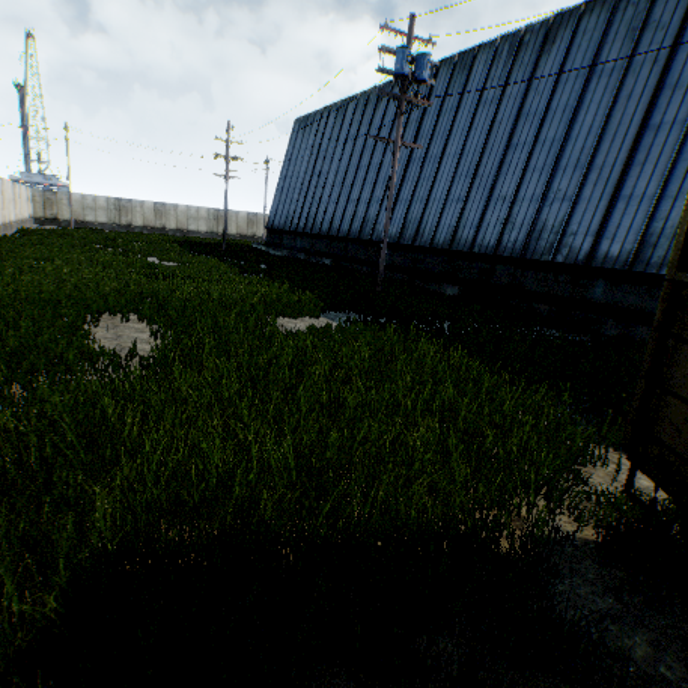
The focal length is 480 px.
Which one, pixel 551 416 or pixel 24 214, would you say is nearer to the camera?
pixel 551 416

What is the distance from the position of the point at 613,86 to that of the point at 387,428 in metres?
18.0

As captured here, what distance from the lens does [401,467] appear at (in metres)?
4.93

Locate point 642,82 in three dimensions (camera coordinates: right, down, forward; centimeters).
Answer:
(978, -853, 1689)

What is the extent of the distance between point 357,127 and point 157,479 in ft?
111

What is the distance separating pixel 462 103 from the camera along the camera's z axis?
80.9 feet

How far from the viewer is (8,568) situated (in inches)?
107

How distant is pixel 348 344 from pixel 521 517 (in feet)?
19.3

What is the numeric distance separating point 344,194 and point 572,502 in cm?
3085

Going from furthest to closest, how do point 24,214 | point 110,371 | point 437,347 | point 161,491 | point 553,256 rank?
point 24,214, point 553,256, point 437,347, point 110,371, point 161,491

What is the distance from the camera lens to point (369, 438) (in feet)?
18.1

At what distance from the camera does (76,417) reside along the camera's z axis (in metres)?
4.93

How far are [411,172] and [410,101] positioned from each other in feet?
30.3

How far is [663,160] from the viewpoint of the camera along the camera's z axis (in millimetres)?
15653

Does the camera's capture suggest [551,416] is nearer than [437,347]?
Yes

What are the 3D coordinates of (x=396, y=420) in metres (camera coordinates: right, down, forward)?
(0.63, 0.93, 5.74)

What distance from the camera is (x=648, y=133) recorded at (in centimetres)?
1628

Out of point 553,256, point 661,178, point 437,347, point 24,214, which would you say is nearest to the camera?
point 437,347

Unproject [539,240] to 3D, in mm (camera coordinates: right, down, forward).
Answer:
(7395, -3862, 18874)

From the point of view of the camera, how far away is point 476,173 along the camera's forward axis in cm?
2269

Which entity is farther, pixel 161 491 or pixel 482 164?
pixel 482 164

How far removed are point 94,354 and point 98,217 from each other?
5307 cm

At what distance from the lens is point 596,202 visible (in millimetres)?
17214
